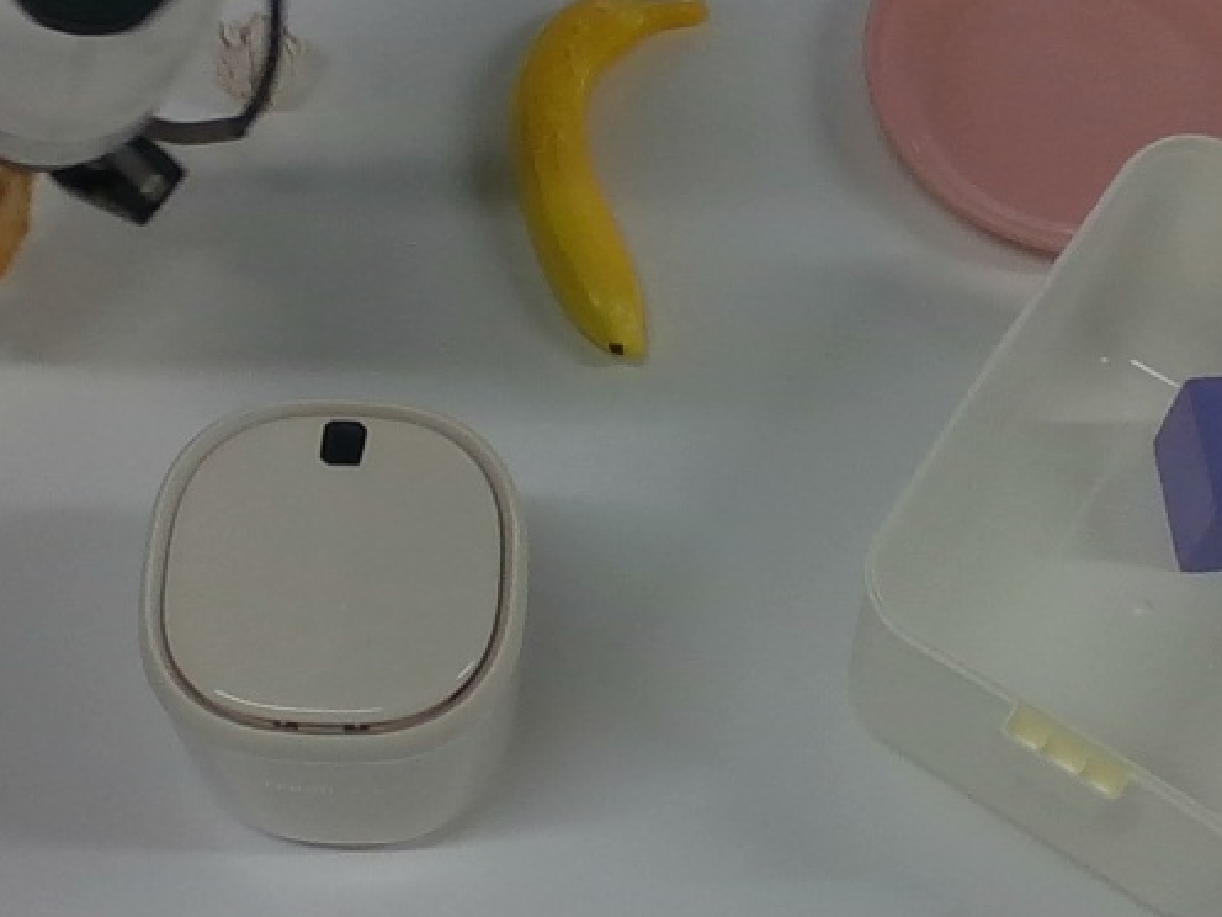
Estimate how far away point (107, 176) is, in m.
0.834
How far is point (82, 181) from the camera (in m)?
0.840
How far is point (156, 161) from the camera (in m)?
0.822
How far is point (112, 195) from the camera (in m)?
0.822
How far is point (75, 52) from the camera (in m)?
0.572
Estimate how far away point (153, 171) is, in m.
0.816
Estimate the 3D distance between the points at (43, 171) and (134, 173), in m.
0.053
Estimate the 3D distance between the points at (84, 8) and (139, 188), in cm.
25.9
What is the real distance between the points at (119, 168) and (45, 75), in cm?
22.4
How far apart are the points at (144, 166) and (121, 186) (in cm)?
1.6
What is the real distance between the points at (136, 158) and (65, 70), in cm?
22.8
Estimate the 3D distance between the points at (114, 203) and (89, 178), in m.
0.018
